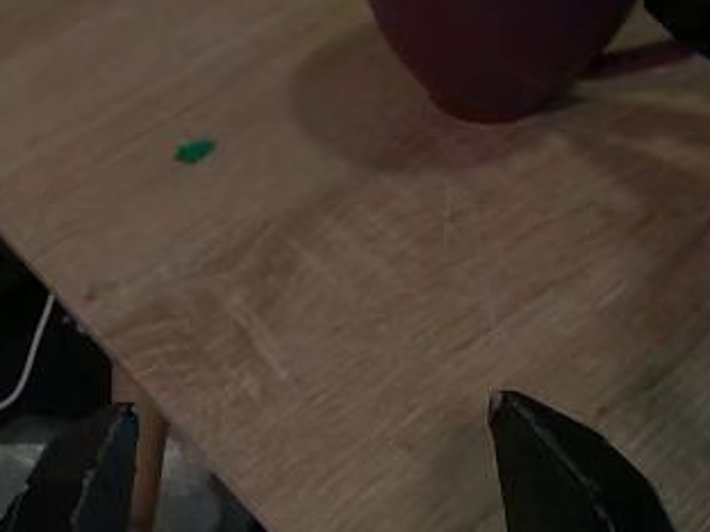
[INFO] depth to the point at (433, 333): 0.274 metres
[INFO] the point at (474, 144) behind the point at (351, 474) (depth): 0.091 metres
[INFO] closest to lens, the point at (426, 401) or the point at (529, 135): The point at (426, 401)
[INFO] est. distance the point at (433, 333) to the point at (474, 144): 0.087 metres
